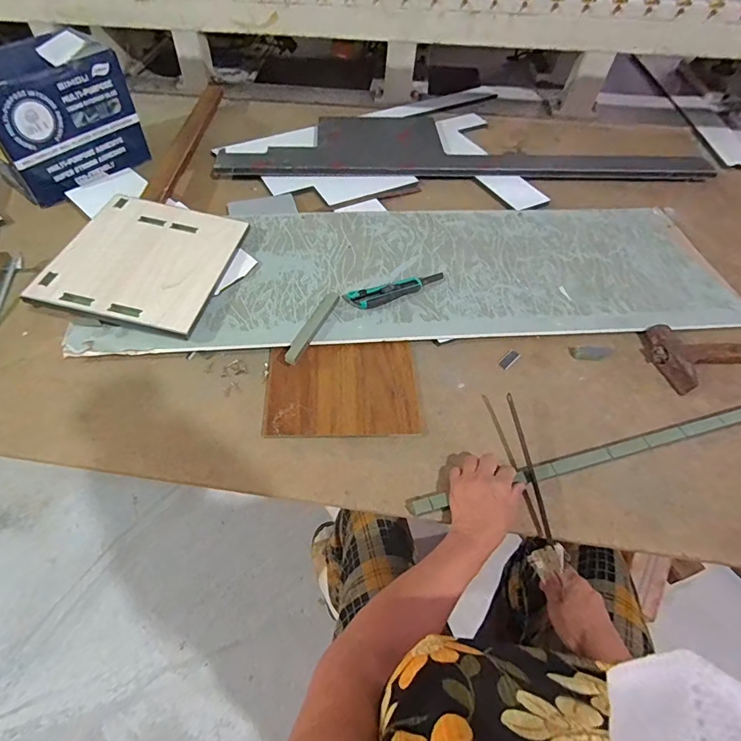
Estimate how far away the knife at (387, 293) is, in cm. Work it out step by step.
Opposite edges: (344, 299), (443, 277)
True span across the view ≈ 18.7 cm
Span in pixels = √((443 − 344)² + (299 − 277)²) = 101 px
Focal length ≈ 430 px
Distance from the camera = focal length × true span / span in pixels = 430 × 18.7 / 101 = 79.6 cm
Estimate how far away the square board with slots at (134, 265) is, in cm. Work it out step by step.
Opposite edges: (21, 295), (248, 224)
True span across the view ≈ 43.1 cm
Span in pixels = √((248 − 21)² + (295 − 224)²) = 238 px
Distance from the camera = focal length × true span / span in pixels = 430 × 43.1 / 238 = 77.9 cm
